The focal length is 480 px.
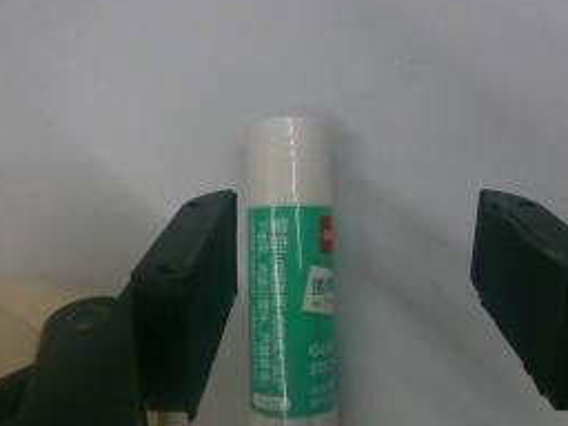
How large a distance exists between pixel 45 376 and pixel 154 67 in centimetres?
12.8

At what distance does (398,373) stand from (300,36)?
11.2 cm

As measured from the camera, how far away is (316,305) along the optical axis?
131 millimetres

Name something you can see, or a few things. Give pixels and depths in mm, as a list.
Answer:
- glue stick (289, 298): 129 mm

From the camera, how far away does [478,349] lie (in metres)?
0.141

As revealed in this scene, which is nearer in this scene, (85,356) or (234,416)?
(85,356)

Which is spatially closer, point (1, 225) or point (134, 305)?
point (134, 305)

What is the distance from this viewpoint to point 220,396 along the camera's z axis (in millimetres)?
156

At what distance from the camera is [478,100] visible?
145 millimetres

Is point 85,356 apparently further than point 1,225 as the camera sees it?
No

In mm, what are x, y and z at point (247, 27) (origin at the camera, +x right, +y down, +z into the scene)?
(-12, -62, 161)

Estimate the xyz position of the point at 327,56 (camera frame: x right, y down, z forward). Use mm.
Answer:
(14, -51, 155)

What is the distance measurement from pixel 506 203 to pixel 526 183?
59 mm

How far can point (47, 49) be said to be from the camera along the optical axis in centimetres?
17.5

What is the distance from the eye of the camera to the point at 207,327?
0.271 feet

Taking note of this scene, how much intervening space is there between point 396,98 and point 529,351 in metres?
0.093

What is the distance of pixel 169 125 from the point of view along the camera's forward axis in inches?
6.47

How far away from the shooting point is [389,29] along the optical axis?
152 millimetres
